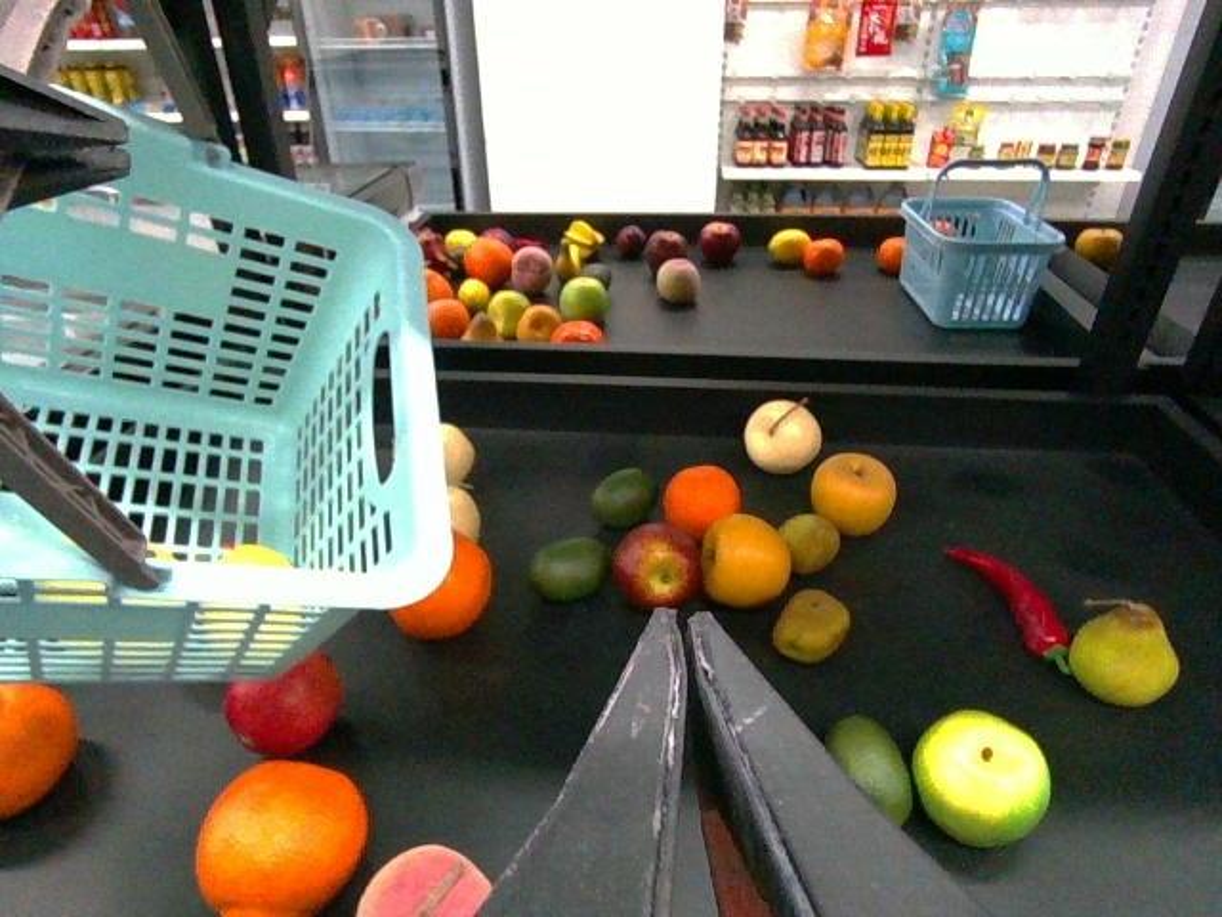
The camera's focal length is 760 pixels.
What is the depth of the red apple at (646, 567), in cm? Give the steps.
True span ≈ 8.1 cm
Edges: (611, 567), (699, 567)
Span in pixels = 699 - 611 = 88 px
Distance from the camera = focal length × true span / span in pixels = 760 × 8.1 / 88 = 70.0 cm
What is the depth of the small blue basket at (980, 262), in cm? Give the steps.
True span ≈ 26.4 cm
Edges: (904, 244), (1066, 244)
Span in pixels = 1066 - 904 = 162 px
Distance from the camera = focal length × true span / span in pixels = 760 × 26.4 / 162 = 123.9 cm
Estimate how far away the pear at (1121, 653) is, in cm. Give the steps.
True span ≈ 8.2 cm
Edges: (1089, 694), (1154, 611)
Span in pixels = √((1154 - 1089)² + (694 - 611)²) = 105 px
Distance from the camera = focal length × true span / span in pixels = 760 × 8.2 / 105 = 59.4 cm
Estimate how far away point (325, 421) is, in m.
0.54
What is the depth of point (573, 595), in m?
0.71
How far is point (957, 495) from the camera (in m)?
0.85
